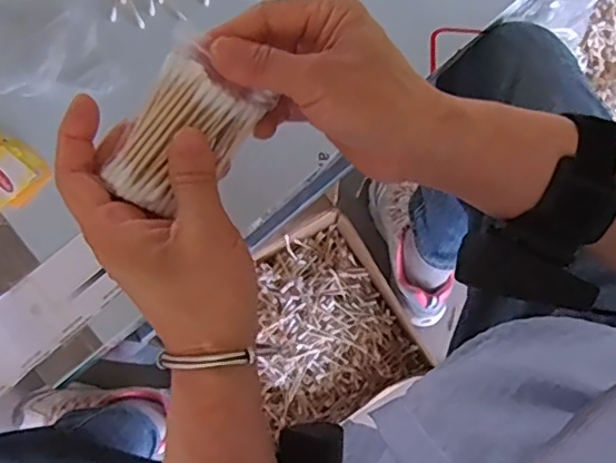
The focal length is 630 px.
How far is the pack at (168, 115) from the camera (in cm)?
32.3
